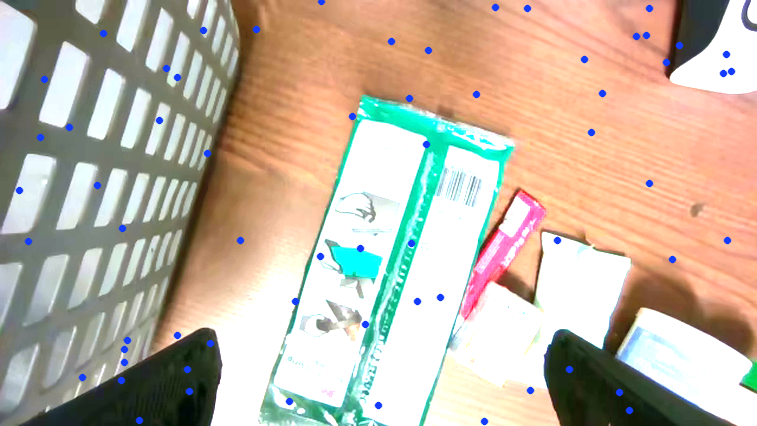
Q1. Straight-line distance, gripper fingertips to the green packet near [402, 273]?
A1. about 0.228 m

